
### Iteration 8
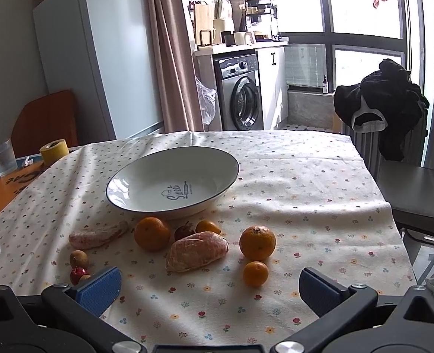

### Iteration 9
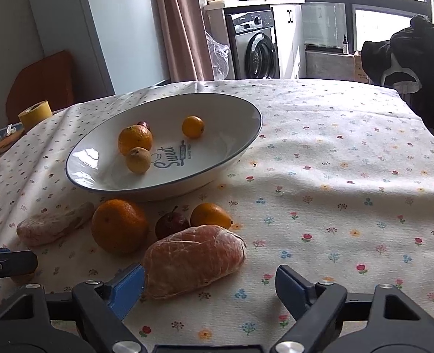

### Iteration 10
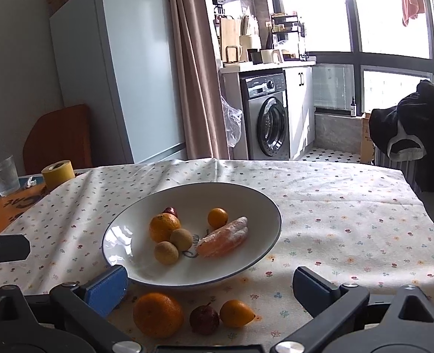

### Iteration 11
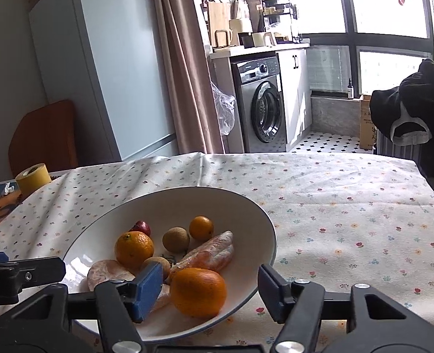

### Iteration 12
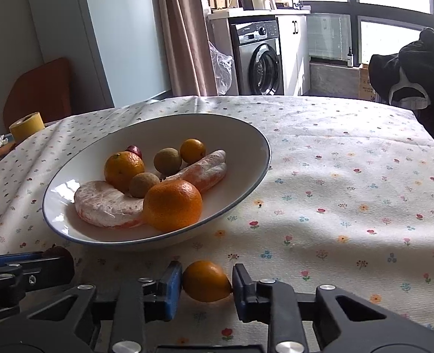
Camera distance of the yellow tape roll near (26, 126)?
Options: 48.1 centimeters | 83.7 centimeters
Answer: 48.1 centimeters
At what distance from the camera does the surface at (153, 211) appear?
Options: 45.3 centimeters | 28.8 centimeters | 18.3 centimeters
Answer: 18.3 centimeters
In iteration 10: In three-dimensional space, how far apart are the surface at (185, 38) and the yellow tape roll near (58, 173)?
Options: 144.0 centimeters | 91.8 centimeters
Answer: 91.8 centimeters
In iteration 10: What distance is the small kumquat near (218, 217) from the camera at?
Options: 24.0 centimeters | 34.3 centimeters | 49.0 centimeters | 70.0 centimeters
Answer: 34.3 centimeters
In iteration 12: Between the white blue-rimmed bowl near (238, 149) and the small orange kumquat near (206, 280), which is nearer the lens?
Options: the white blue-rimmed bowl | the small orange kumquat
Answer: the small orange kumquat
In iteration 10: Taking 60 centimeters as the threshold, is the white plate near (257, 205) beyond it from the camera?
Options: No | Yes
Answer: No
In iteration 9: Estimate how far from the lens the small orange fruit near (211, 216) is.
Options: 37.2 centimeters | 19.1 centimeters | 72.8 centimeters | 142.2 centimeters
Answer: 19.1 centimeters
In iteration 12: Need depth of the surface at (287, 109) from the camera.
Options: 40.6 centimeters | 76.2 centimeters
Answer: 40.6 centimeters
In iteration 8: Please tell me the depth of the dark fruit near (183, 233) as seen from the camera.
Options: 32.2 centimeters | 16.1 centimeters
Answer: 32.2 centimeters
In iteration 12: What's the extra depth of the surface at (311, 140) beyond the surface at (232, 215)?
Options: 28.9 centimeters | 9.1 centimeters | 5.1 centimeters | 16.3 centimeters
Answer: 9.1 centimeters
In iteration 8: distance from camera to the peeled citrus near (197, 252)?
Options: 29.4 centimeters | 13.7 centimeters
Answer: 29.4 centimeters
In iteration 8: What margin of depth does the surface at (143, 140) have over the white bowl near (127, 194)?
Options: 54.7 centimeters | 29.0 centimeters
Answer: 29.0 centimeters
